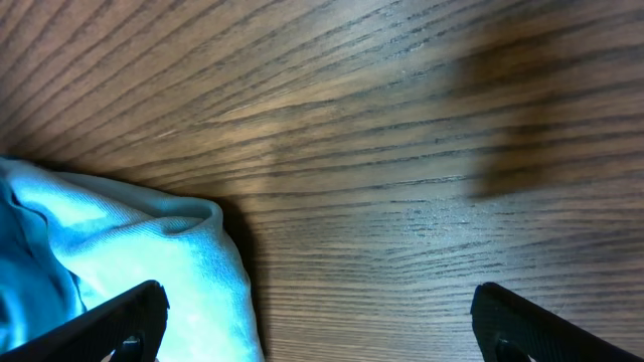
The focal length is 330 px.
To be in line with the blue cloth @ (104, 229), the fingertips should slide 10.3 centimetres left.
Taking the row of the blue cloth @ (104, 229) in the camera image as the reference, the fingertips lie below it.
